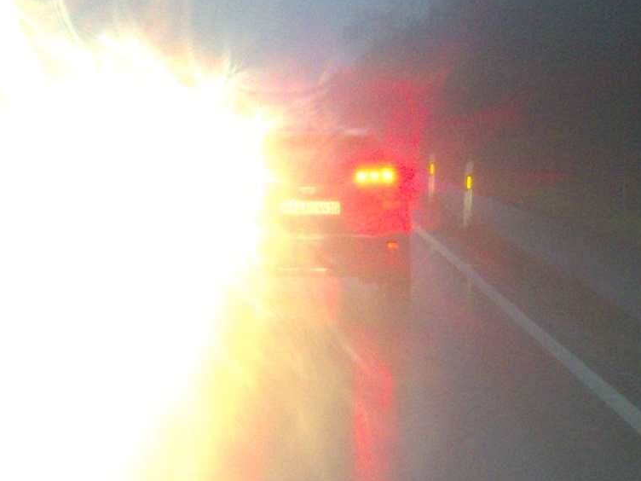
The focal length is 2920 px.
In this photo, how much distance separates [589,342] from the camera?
20165 mm

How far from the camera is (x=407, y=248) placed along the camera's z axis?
78.6 feet

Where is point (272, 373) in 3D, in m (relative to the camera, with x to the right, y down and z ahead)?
(-0.39, 1.09, 24.01)

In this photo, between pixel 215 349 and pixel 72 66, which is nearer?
pixel 215 349

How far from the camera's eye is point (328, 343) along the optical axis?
2420 cm

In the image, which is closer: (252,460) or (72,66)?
(252,460)

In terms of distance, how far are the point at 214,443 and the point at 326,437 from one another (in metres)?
0.92

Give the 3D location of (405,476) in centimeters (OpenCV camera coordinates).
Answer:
(70, 193, 2411)

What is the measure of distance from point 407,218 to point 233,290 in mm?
1548

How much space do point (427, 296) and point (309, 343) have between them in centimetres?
106

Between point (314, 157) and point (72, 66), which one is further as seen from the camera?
point (72, 66)

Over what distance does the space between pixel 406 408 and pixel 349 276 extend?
119cm

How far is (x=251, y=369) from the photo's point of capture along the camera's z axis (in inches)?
942

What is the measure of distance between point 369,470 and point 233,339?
1548 millimetres

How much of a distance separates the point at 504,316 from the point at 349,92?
2.22m

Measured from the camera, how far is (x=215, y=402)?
78.3 feet

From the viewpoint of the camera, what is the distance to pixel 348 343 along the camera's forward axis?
2418cm

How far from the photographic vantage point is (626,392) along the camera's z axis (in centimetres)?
1745

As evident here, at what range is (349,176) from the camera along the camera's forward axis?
2393 centimetres

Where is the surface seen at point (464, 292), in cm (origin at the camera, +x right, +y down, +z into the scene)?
(119, 42, 2395)

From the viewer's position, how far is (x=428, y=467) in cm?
2412
